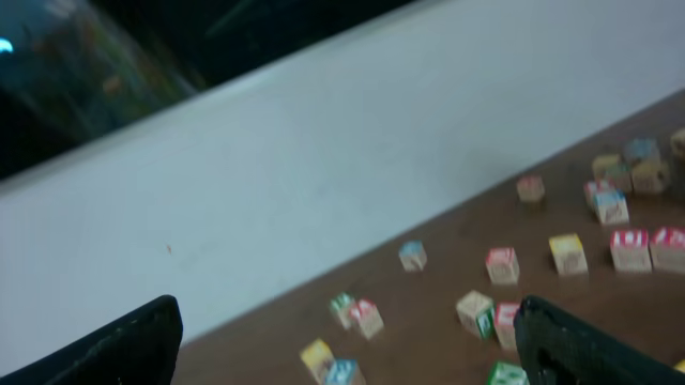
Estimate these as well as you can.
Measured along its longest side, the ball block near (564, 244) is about 4.4cm.
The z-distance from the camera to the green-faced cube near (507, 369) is 28.4cm.
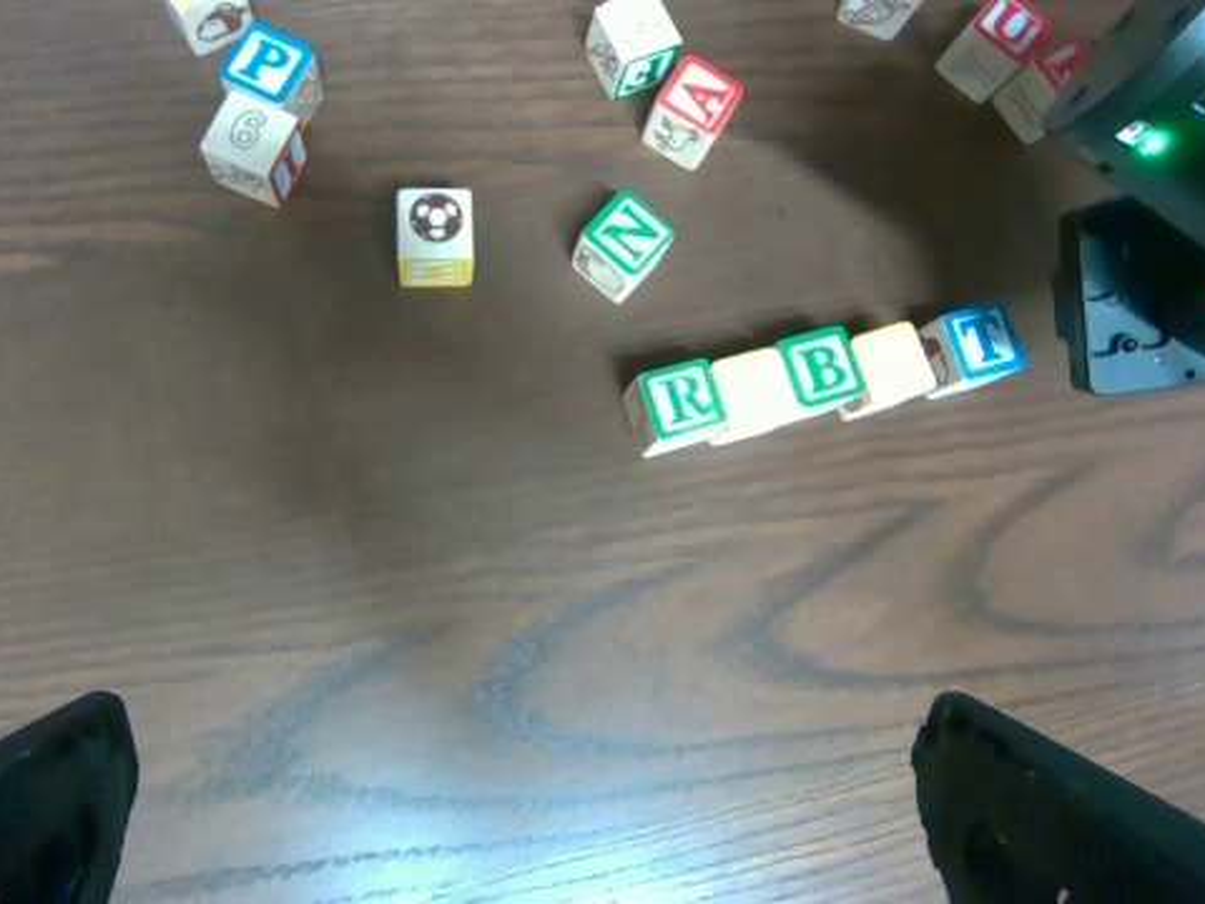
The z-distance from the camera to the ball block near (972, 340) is 33.7cm.
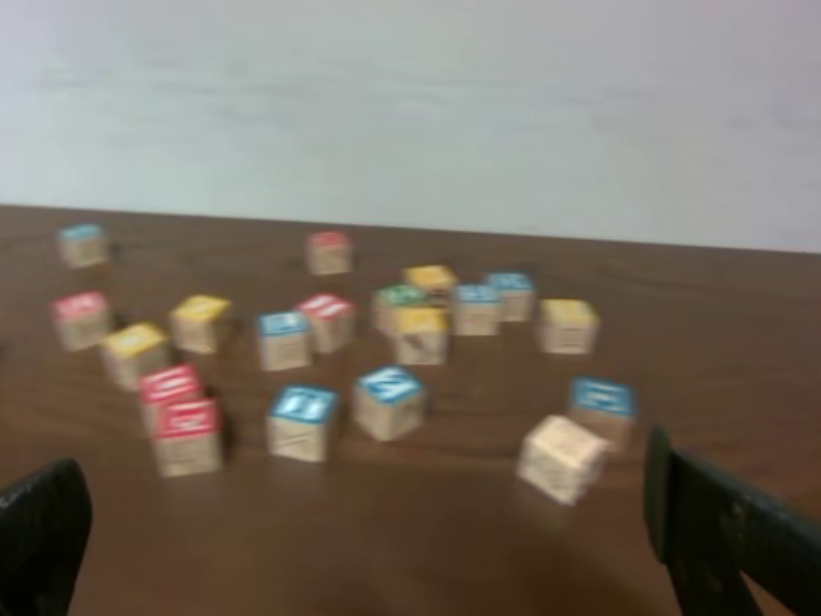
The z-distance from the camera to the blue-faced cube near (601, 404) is 32.5cm.
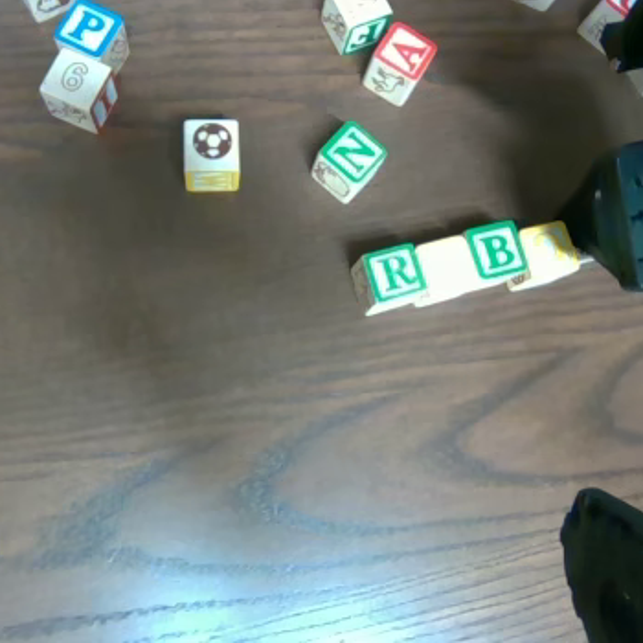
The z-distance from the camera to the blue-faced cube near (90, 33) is 32.9cm.
